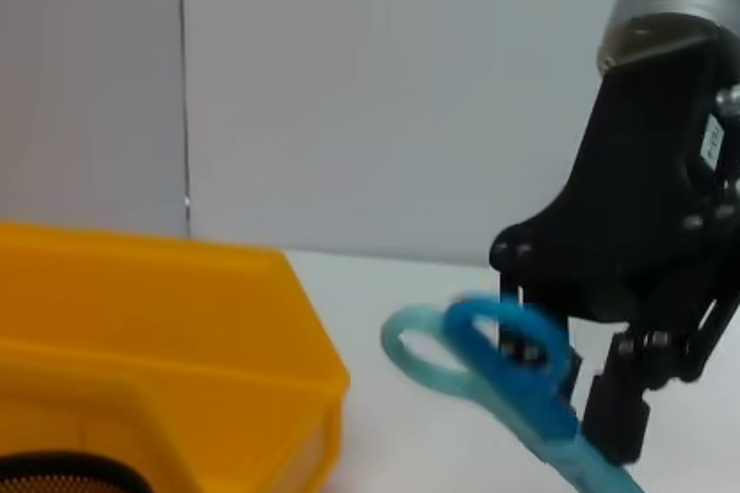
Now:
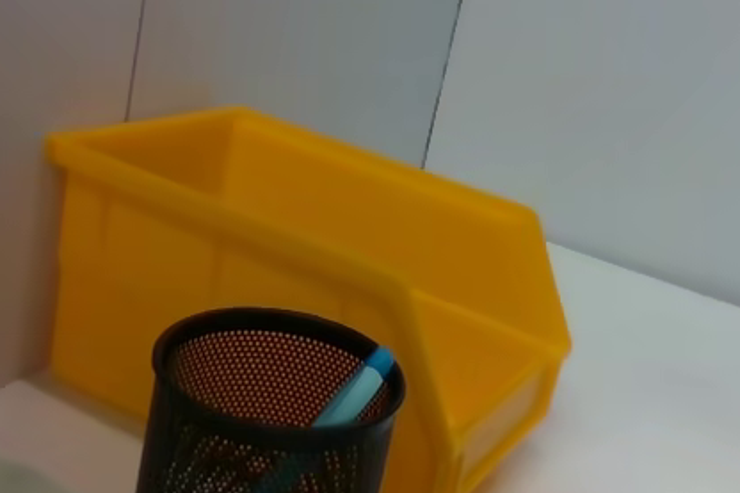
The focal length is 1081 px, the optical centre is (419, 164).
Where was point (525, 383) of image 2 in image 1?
[306, 436]
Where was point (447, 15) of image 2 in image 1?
[169, 50]
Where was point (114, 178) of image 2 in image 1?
out of view
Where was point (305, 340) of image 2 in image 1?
[39, 482]
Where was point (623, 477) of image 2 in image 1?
[431, 490]
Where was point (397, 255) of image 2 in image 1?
[151, 333]
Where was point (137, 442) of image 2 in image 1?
out of view
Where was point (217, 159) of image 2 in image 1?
out of view
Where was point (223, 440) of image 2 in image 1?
out of view
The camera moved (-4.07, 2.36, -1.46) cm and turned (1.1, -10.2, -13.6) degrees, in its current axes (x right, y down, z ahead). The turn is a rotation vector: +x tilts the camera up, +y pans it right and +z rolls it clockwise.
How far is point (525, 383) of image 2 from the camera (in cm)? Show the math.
Same point in image 1: (306, 436)
Lens distortion: small
Corrected for the turn = (306, 436) rotated by (-1.1, 10.2, 13.6) degrees = (434, 444)
Shift in x = 434 − 525 = -91 px
Pixels from centre = 434 − 419 = 15 px
Depth = (focal length × move right − pixels from centre × move ahead) ÷ shift = (1081 × (-4.07) − 15 × (-1.46)) ÷ (-91) = (-4399.67 − (-21.9)) ÷ (-91) = -4377.77 ÷ (-91) = 48.1 cm
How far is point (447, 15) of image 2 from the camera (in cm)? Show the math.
Same point in image 1: (169, 50)
Lens distortion: small
Corrected for the turn = (169, 50) rotated by (-1.1, 10.2, 13.6) degrees = (395, 41)
Shift in x = 395 − 447 = -52 px
Pixels from centre = 395 − 419 = -24 px
Depth = (focal length × move right − pixels from centre × move ahead) ÷ shift = (1081 × (-4.07) − (-24) × (-1.46)) ÷ (-52) = (-4399.67 − 35.04) ÷ (-52) = -4434.71 ÷ (-52) = 85.3 cm
